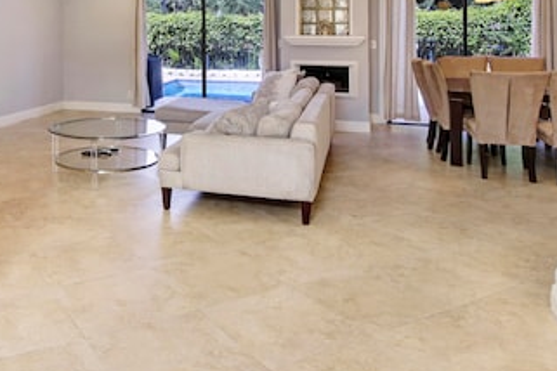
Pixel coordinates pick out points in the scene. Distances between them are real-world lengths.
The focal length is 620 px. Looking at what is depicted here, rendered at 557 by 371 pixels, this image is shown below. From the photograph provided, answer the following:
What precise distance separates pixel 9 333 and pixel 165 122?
4.46m

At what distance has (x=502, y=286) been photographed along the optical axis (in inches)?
139

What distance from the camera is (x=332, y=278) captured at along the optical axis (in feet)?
11.6

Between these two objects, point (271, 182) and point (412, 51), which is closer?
point (271, 182)

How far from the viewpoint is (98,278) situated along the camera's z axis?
3.33 metres

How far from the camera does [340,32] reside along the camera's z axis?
27.8 feet

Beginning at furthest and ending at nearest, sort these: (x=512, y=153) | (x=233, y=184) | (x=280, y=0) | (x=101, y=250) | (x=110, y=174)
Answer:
(x=280, y=0) → (x=512, y=153) → (x=110, y=174) → (x=233, y=184) → (x=101, y=250)

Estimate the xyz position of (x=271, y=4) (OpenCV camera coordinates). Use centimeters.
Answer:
(-10, -259, 880)

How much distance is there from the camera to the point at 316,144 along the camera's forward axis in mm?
4437

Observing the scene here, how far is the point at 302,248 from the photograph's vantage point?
397 centimetres

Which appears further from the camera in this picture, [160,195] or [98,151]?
[98,151]

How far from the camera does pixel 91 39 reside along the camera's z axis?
9342 millimetres

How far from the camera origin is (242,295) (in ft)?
10.7

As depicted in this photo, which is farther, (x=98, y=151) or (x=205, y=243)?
(x=98, y=151)

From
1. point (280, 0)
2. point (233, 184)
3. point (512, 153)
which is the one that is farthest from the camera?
point (280, 0)

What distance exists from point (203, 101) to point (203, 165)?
3.14 metres

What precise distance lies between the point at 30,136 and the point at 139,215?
3580 mm

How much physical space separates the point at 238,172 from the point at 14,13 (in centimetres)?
530

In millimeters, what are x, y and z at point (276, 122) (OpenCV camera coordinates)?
(-21, -455, 4473)

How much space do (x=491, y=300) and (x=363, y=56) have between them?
568cm

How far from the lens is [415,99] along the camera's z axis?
29.2 ft

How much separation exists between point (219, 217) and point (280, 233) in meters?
0.51

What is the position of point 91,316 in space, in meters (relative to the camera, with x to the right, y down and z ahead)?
(-0.88, 0.62, 2.90)
